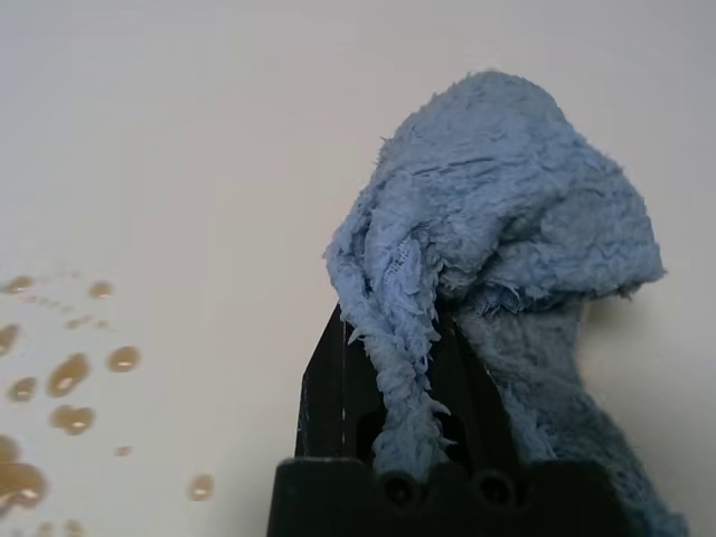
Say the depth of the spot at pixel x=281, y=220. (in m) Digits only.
0.150
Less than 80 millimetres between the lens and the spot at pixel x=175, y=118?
no
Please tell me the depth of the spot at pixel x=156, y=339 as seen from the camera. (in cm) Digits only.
13.2
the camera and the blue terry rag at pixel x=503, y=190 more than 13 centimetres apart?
no
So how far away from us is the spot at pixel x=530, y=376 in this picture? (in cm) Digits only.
10.3
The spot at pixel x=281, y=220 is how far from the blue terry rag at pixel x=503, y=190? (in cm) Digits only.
7.8
